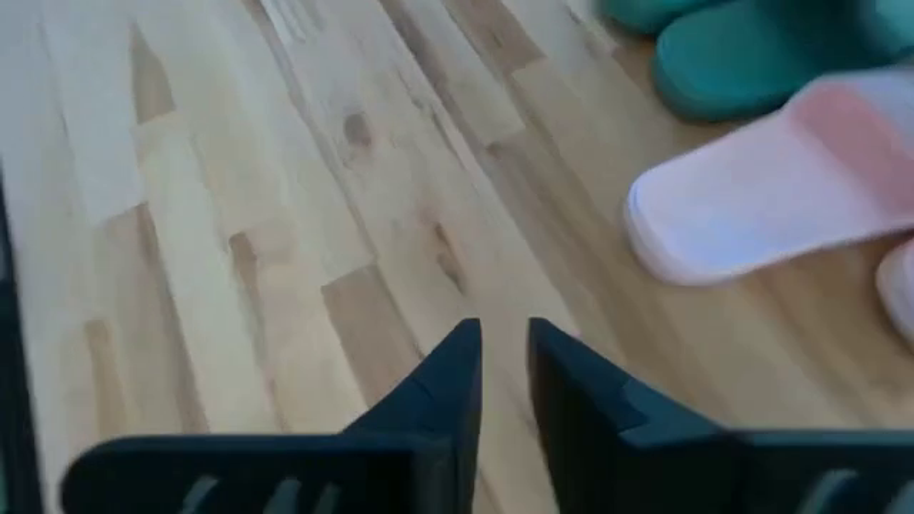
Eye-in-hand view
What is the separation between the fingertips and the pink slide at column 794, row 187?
Around 263 millimetres.
